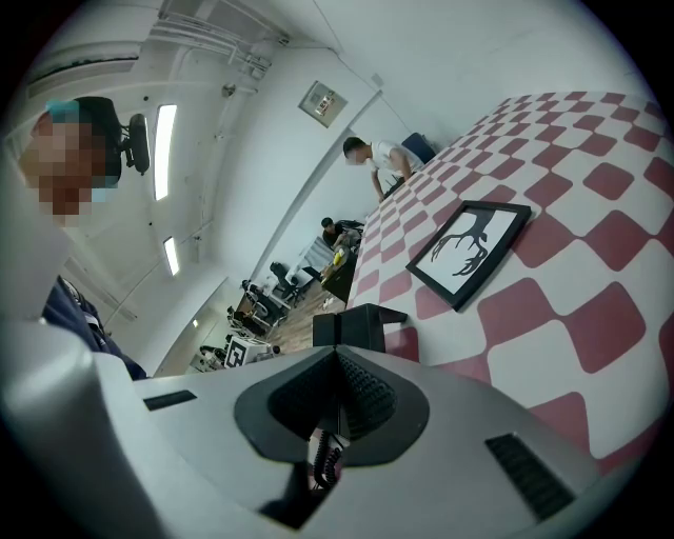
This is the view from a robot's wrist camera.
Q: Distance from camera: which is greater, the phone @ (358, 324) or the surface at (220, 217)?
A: It's the surface at (220, 217).
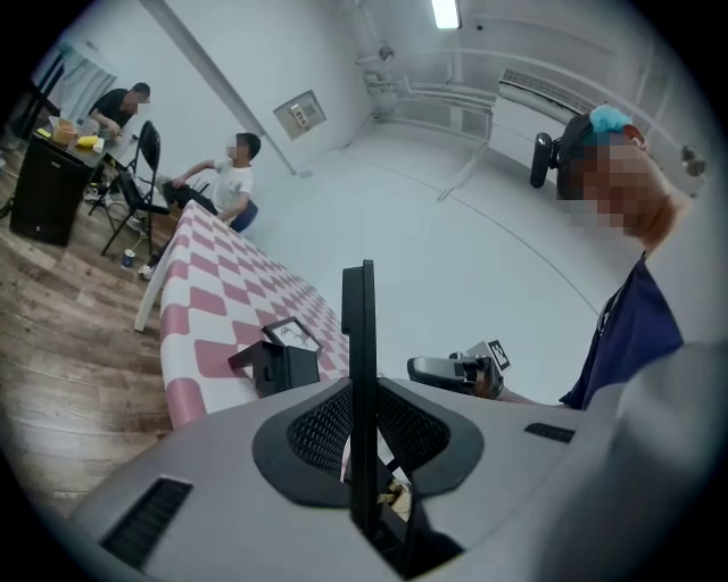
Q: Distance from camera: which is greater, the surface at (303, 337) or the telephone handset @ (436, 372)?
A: It's the surface at (303, 337).
